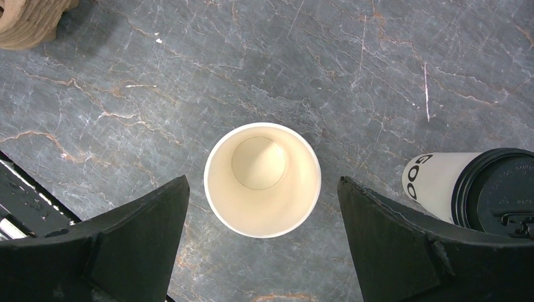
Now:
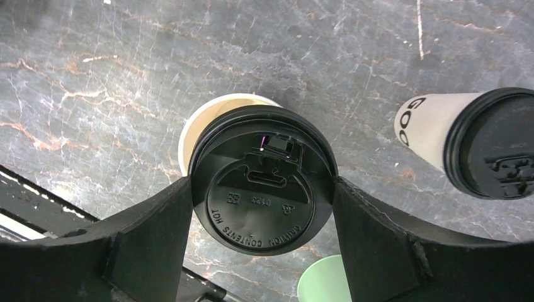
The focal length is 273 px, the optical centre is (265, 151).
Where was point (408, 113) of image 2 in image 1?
[416, 167]
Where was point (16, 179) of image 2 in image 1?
[33, 187]
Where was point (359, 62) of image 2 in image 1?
[371, 117]
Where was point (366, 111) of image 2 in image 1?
[376, 162]
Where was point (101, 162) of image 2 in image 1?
[118, 180]
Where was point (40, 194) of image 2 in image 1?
[52, 204]
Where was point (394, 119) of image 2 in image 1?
[402, 173]
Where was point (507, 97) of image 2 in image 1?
[509, 155]
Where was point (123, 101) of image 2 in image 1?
[153, 126]
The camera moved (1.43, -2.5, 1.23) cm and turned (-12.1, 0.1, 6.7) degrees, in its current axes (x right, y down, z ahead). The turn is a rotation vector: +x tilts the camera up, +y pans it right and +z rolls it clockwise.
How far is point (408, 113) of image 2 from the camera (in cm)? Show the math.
Match in image 1: (416, 167)
Lens distortion: small
Corrected for the turn = (416, 167) rotated by (12.1, -0.1, -6.7) degrees = (415, 91)
Disparity in y = 91 - 113 = -22 px
Pixels from centre = 91 - 151 = -60 px
Depth = (focal length * move down - pixels from centre * move ahead) / disparity = (273 * (-2.5) - (-60) * 1.23) / (-22) = (-682.5 - (-73.8)) / (-22) = -608.7 / (-22) = 27.7 cm
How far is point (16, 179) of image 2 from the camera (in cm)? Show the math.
Match in image 1: (33, 187)
Lens distortion: small
Corrected for the turn = (33, 187) rotated by (12.1, -0.1, -6.7) degrees = (38, 156)
Disparity in y = 156 - 179 = -23 px
Pixels from centre = 156 - 151 = 5 px
Depth = (focal length * move down - pixels from centre * move ahead) / disparity = (273 * (-2.5) - 5 * 1.23) / (-23) = (-682.5 - 6.15) / (-23) = -688.65 / (-23) = 29.9 cm
